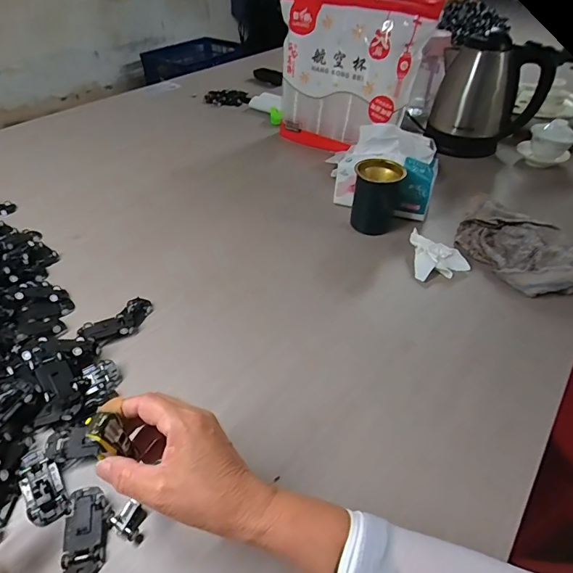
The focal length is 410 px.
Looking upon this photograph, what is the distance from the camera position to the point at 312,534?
28.2cm

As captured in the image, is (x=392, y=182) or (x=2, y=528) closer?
(x=2, y=528)

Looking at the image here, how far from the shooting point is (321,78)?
2.671 feet

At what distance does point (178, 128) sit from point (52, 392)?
0.802 m

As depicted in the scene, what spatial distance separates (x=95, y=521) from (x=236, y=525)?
14.8 centimetres

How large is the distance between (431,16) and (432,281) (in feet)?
1.530

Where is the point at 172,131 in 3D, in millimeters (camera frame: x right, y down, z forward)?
(-286, -388, 1019)

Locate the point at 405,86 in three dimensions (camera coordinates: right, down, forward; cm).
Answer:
(22.6, -37.9, 77.2)

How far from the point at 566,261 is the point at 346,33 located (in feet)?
1.800

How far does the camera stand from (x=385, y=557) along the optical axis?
275mm

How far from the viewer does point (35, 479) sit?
368 millimetres

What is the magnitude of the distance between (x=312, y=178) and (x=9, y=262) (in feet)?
1.687

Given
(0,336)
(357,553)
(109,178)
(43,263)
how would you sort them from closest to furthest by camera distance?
(357,553), (0,336), (43,263), (109,178)

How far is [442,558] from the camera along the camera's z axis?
0.935ft

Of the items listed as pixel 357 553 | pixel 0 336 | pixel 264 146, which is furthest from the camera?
pixel 264 146

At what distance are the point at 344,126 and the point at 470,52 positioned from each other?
0.278 m

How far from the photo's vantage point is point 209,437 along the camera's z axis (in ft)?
0.986

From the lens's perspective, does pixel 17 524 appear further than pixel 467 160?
No

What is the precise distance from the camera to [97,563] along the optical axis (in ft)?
1.082

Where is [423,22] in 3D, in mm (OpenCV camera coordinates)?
(239, -461, 709)

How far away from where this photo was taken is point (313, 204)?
2.371ft

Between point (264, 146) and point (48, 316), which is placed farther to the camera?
point (264, 146)

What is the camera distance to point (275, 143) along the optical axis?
0.919m
